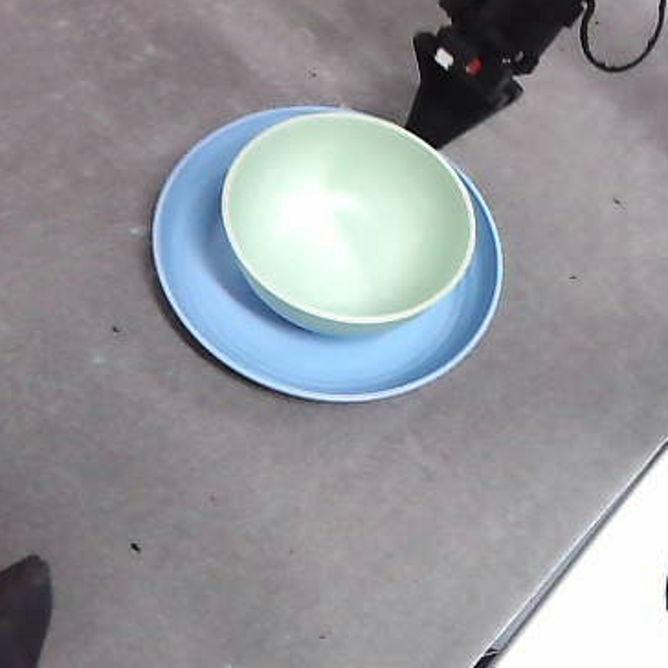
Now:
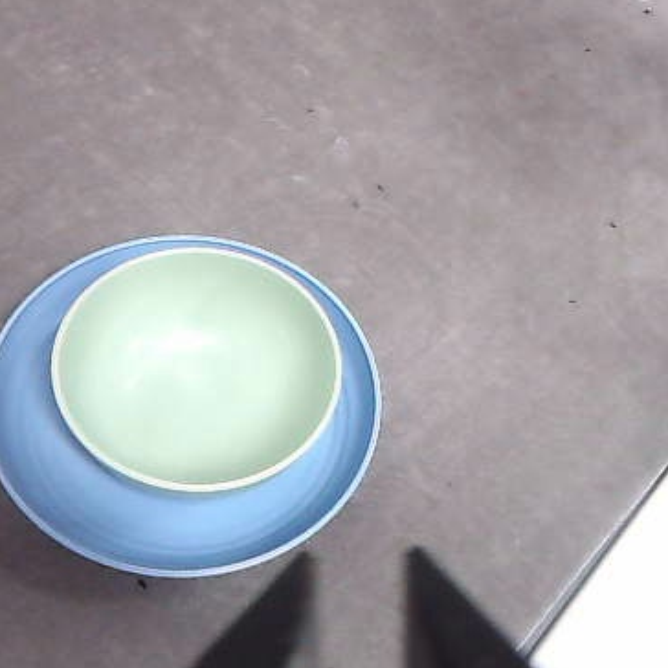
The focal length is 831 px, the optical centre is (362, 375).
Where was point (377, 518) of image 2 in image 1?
[372, 488]
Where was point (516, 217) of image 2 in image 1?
[520, 190]
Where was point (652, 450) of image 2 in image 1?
[650, 428]
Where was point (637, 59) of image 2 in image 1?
[647, 34]
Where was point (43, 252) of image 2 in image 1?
[40, 211]
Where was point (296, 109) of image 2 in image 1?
[300, 73]
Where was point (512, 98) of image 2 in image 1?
hidden
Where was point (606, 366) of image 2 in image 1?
[606, 343]
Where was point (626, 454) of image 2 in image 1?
[623, 431]
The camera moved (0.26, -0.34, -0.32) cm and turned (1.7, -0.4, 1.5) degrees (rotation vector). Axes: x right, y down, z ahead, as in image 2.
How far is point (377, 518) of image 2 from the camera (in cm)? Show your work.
Same point in image 1: (372, 488)
Lens distortion: small
Corrected for the turn = (372, 488) rotated by (-1.7, 0.4, -1.5) degrees = (381, 513)
Parallax in y = 513 − 518 = -5 px, too small to triangulate
Estimated depth ≈ 43.9 cm
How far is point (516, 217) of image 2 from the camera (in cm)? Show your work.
Same point in image 1: (520, 190)
Lens distortion: small
Corrected for the turn = (520, 190) rotated by (-1.7, 0.4, -1.5) degrees = (520, 211)
Parallax in y = 211 − 217 = -6 px, too small to triangulate
Estimated depth ≈ 56.7 cm
